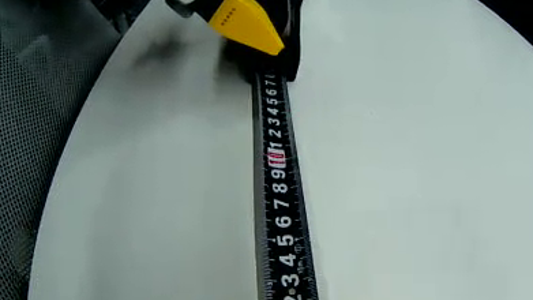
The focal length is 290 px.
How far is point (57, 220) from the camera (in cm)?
15.5
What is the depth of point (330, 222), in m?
0.15
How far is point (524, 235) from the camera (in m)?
0.15
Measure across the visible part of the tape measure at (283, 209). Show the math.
Actual span ~ 2.4 cm
Endpoints: (258, 213), (305, 206)
Span in pixels = sqrt((305 - 258)**2 + (213 - 206)**2) = 48 px
